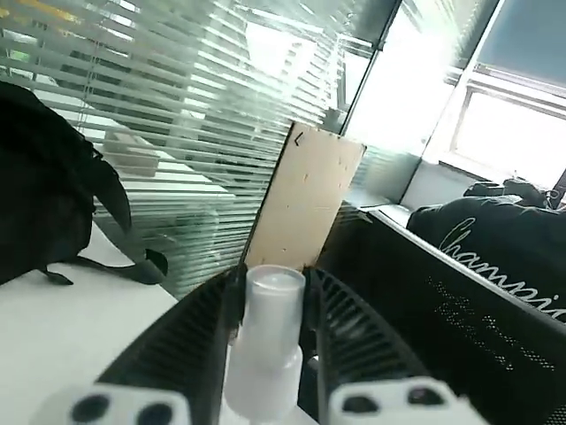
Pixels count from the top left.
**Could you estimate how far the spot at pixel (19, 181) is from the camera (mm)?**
About 464 mm from the camera.

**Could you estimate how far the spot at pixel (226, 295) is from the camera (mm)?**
About 114 mm from the camera.

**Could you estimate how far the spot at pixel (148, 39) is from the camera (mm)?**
About 711 mm from the camera.

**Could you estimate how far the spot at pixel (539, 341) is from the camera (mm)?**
About 469 mm from the camera.

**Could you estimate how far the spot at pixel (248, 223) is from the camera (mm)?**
About 1118 mm from the camera.

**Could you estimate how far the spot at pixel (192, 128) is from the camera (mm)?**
About 859 mm from the camera.

